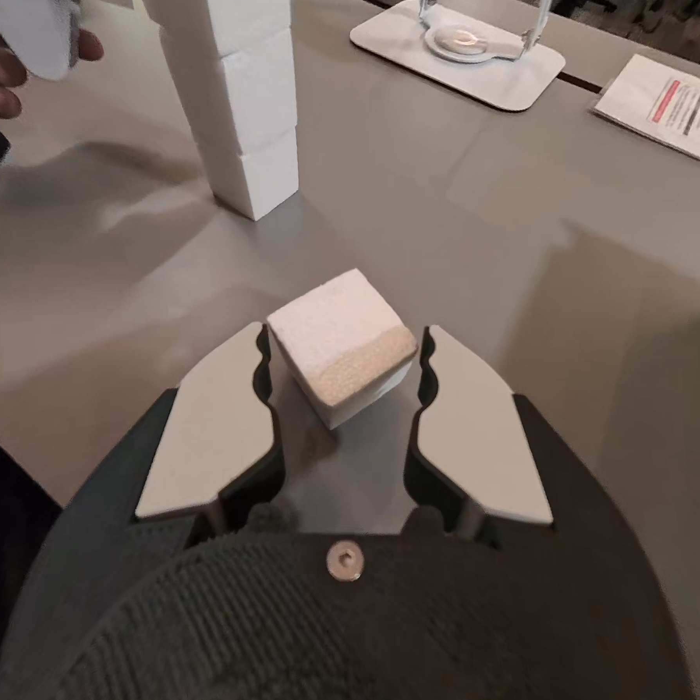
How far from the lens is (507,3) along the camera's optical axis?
0.437 m

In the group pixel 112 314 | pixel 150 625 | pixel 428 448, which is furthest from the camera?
pixel 112 314

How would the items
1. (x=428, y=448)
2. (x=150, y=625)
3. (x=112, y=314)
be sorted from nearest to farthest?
(x=150, y=625) → (x=428, y=448) → (x=112, y=314)

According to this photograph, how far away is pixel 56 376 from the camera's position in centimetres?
17.3

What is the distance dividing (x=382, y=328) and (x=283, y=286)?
0.103 metres

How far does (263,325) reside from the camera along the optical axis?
0.399 feet

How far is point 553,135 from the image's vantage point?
31.1cm

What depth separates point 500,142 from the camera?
11.74 inches

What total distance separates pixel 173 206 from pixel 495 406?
0.256m

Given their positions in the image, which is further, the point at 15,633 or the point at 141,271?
the point at 141,271

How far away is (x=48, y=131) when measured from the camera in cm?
25.4

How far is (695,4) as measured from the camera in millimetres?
2400

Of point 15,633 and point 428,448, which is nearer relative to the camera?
point 15,633

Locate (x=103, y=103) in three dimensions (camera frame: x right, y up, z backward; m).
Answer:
(-0.221, 0.222, -0.275)

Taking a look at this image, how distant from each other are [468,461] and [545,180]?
1.020 ft

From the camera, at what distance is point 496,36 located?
0.385m

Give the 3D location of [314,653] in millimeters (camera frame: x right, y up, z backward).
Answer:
(-5, -40, -42)

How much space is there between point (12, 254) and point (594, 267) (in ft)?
1.346

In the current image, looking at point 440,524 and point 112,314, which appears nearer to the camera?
point 440,524

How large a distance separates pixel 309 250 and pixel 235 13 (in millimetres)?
120

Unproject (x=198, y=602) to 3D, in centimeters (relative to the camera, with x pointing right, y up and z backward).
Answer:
(-2.2, -3.6, -4.6)

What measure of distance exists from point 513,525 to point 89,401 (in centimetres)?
20.3

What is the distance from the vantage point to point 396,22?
380 mm
